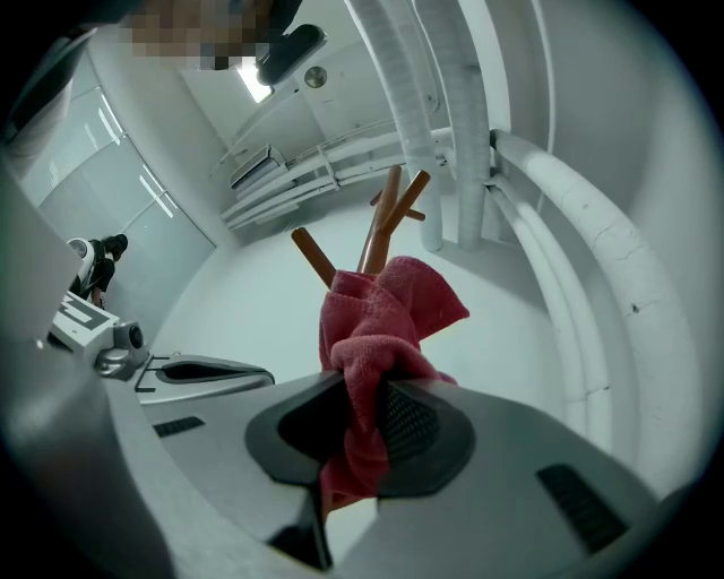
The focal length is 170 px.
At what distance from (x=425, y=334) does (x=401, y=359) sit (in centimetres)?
3.8

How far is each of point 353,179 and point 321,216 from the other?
0.481 m

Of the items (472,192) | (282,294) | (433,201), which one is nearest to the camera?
(472,192)

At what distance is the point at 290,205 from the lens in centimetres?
148.8

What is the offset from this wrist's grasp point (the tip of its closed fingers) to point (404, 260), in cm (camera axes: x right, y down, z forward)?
(3.3, -7.1, 0.5)

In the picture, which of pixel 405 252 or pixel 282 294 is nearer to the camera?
pixel 405 252

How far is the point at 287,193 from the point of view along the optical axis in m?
1.379

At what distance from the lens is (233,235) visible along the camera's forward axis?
1859 mm

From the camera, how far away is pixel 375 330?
0.333 ft

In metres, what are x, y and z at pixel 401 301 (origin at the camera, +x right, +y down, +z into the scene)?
(0.024, 0.009, 0.110)

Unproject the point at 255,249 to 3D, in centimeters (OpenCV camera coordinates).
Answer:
(-120.7, -42.6, 167.7)

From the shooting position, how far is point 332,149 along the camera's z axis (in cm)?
117.5

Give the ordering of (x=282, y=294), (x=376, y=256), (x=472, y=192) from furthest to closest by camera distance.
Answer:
(x=282, y=294), (x=472, y=192), (x=376, y=256)

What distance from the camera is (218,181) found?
1548mm

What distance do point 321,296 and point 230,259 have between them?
181.5cm

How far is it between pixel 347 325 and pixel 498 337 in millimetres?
636

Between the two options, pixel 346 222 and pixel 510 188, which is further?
pixel 346 222

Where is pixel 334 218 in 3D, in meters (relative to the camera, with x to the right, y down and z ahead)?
(-0.261, -0.593, 1.395)

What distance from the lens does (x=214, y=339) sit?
1.035m

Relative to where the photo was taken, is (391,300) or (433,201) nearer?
(391,300)

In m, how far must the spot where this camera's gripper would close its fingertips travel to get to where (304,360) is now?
0.716

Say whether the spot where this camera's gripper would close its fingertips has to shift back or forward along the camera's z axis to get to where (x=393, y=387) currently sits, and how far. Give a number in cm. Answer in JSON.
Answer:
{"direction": "back", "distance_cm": 2.6}

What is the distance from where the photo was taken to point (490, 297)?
59.2cm

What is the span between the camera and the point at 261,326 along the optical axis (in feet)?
3.074

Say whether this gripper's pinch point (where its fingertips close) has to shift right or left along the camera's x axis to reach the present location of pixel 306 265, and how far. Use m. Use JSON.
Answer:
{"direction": "left", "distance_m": 0.395}

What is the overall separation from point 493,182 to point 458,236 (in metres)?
0.324
